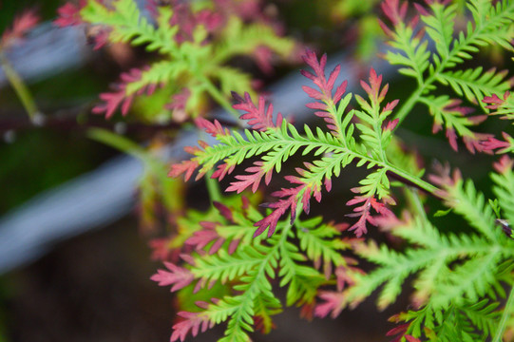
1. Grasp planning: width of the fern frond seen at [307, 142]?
~53 mm
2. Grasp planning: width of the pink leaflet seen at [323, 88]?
~15 mm
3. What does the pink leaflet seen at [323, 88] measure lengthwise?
~30 mm
